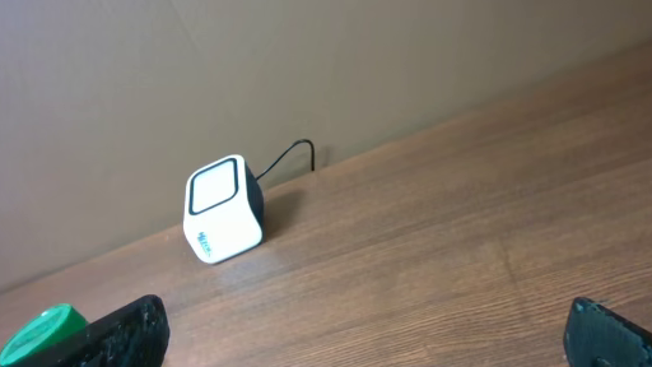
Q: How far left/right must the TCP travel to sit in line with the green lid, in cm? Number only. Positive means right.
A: -28.3
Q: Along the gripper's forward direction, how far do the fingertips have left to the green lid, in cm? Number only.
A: 20.8
